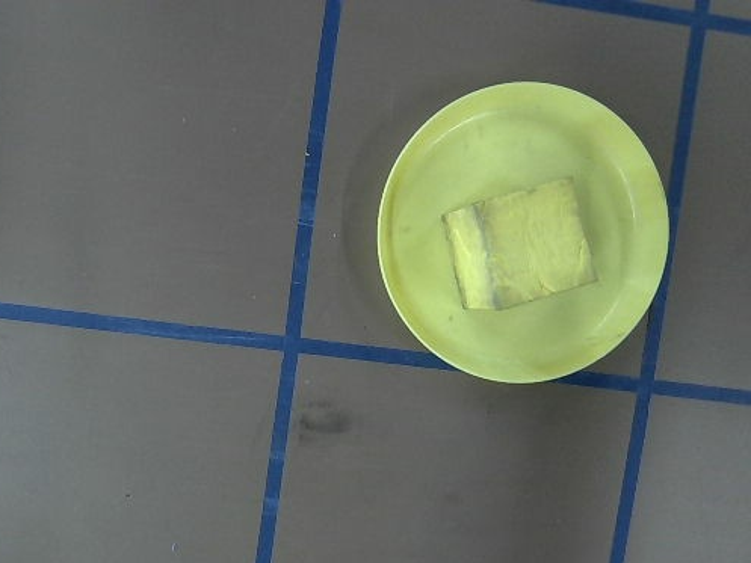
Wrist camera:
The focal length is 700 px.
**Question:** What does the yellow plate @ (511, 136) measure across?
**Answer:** My estimate is 18.2 centimetres.

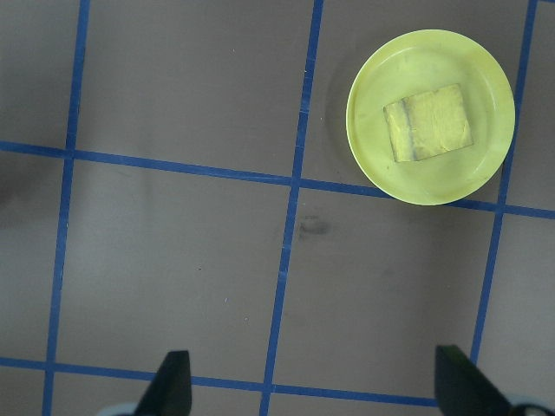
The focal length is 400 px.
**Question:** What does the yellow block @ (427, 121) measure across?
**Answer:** My estimate is 7.5 centimetres.

